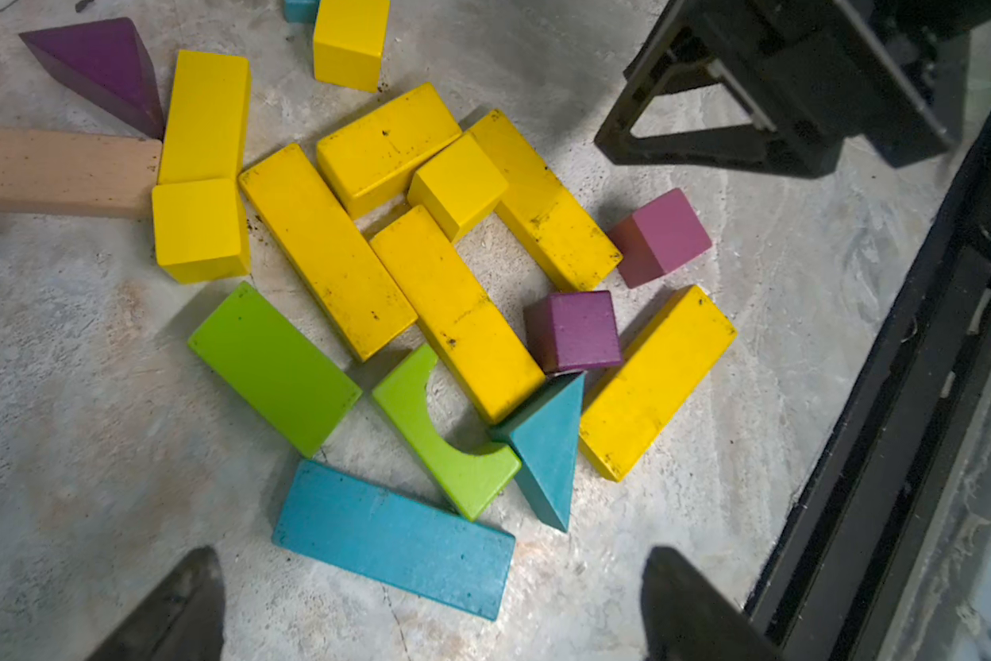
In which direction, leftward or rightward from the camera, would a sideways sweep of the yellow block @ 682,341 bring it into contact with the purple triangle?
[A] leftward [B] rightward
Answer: [A] leftward
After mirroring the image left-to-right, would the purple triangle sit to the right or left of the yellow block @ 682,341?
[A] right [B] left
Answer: [A] right
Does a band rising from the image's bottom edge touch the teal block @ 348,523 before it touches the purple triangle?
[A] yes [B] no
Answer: [A] yes
